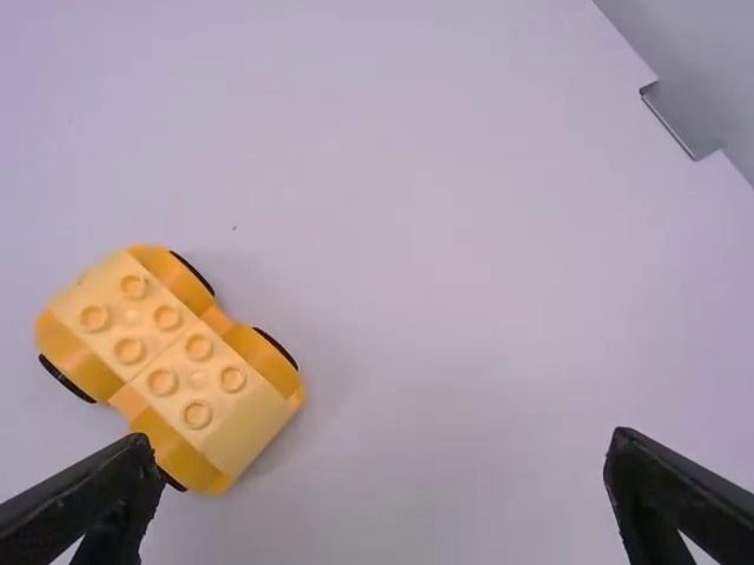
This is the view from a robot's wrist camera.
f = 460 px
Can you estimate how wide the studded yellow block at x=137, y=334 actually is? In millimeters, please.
around 50 mm
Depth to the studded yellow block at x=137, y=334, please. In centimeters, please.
around 15.6 cm
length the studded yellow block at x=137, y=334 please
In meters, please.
around 0.088 m
